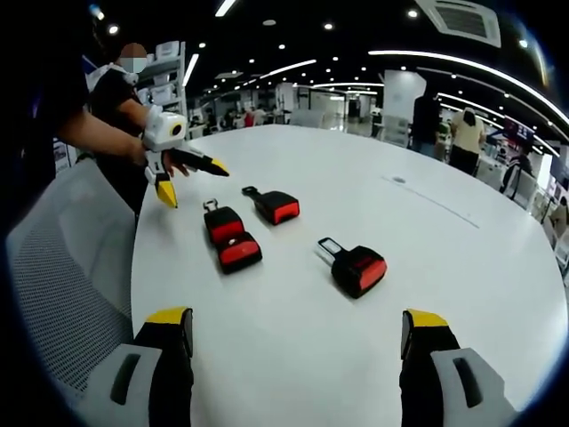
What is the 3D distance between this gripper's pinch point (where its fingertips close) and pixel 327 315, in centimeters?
5.8

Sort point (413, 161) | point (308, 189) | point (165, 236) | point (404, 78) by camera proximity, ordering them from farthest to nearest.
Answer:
point (404, 78) → point (413, 161) → point (308, 189) → point (165, 236)

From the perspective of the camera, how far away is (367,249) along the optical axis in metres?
0.20

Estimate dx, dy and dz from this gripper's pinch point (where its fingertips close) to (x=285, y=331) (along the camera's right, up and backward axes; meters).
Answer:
(-0.009, -0.039, -0.026)

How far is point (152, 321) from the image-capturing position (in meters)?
0.08

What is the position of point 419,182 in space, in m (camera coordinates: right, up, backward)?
(0.364, 0.109, -0.440)

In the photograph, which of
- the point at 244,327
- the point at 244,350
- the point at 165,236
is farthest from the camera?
the point at 165,236

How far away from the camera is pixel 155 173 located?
0.26 meters

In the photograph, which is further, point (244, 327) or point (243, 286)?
point (243, 286)

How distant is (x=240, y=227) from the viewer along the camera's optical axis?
25.2 centimetres

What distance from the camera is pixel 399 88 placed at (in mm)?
3275

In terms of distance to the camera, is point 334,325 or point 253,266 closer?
point 334,325

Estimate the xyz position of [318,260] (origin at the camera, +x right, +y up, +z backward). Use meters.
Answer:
(0.034, -0.048, -0.227)

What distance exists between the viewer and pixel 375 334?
14.2cm

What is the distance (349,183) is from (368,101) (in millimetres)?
5842

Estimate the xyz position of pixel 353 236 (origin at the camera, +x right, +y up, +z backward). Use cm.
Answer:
(9.0, -2.2, -26.3)

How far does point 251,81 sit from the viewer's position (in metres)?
5.16

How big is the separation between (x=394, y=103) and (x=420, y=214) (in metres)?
5.00

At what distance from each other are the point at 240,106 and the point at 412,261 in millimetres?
6967

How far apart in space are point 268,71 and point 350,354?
7111 millimetres

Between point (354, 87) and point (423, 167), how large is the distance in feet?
19.80

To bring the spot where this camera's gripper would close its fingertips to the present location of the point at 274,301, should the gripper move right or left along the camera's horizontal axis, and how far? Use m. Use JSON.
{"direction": "left", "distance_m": 0.021}

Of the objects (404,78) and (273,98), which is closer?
(404,78)

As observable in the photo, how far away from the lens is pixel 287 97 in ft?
17.40

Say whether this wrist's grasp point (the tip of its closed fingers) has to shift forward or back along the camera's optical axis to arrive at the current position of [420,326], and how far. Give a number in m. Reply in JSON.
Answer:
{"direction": "back", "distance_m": 0.051}

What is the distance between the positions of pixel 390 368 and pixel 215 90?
7.22m

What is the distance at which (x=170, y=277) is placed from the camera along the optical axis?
20.1cm
